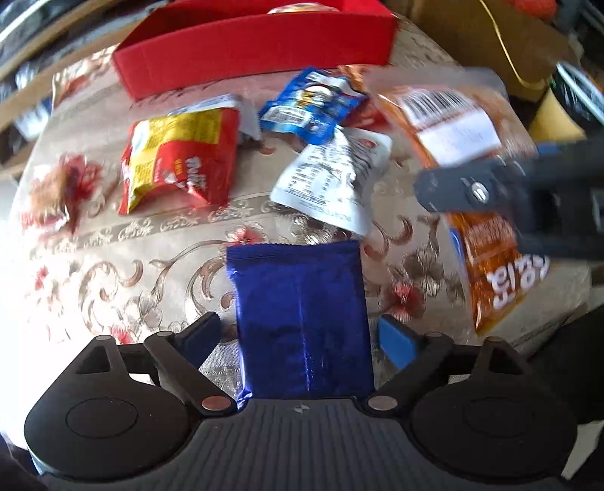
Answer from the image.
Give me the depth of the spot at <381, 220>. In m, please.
~0.176 m
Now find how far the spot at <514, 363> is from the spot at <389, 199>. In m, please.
~0.136 m
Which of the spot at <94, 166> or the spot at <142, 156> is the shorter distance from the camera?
the spot at <142, 156>
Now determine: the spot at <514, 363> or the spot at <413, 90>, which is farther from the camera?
the spot at <413, 90>
